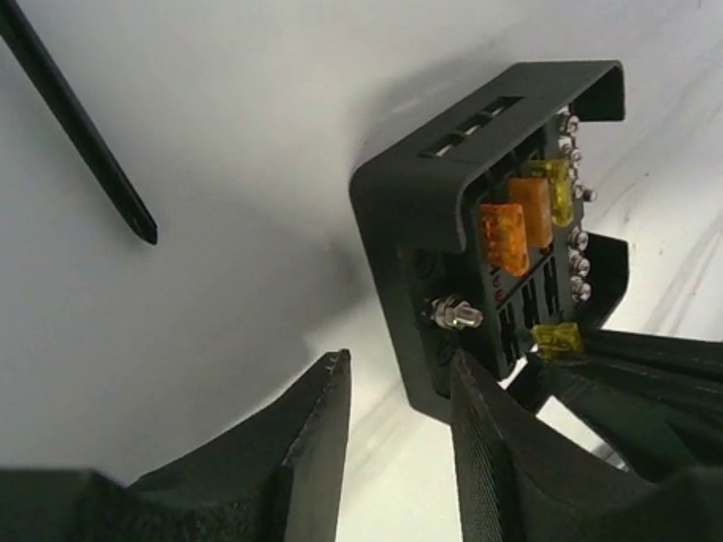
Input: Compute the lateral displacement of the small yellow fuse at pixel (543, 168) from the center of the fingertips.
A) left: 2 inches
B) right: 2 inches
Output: B)
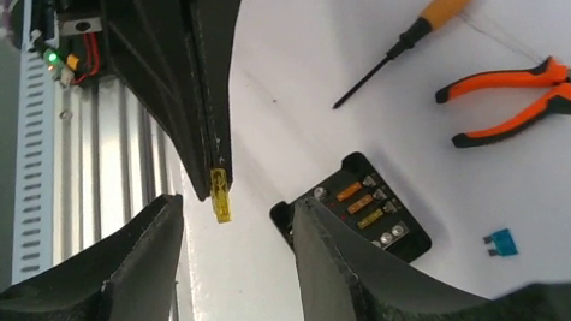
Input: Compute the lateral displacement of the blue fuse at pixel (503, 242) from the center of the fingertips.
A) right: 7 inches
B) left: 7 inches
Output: A)
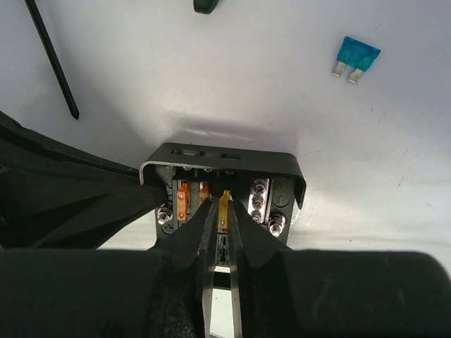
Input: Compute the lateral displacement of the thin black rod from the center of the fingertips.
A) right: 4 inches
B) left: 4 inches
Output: B)
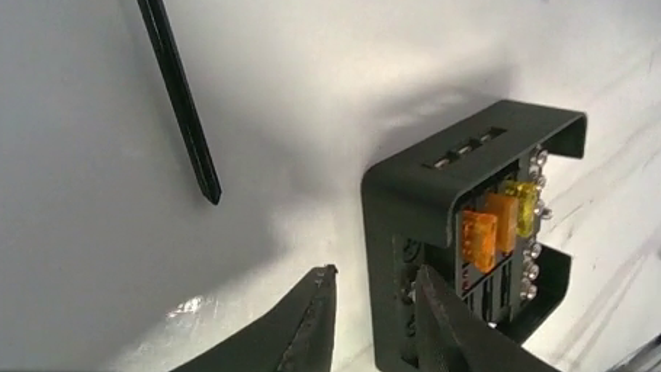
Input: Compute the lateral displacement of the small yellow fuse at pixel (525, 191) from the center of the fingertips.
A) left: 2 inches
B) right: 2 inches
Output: B)
